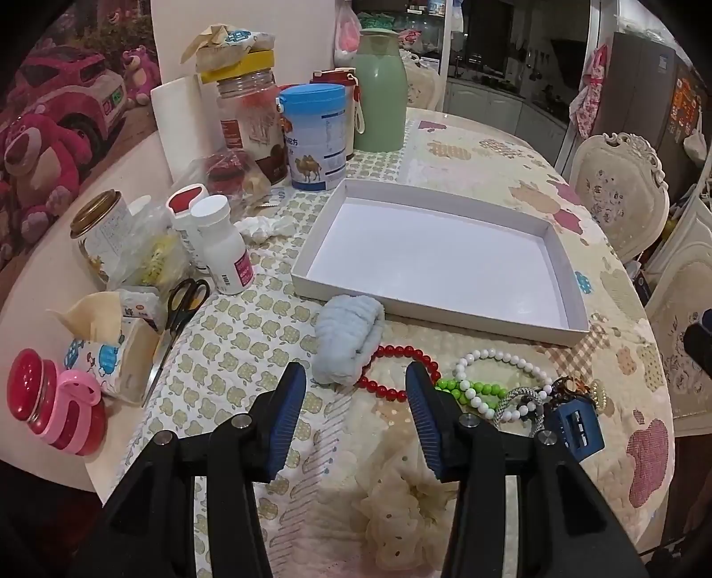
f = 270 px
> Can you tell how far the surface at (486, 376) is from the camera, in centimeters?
23.3 cm
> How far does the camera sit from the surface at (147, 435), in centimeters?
18.4 cm
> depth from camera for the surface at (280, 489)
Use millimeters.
173 mm
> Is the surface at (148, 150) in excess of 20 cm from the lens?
yes
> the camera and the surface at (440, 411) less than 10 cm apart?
yes
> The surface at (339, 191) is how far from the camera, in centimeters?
37.2 cm
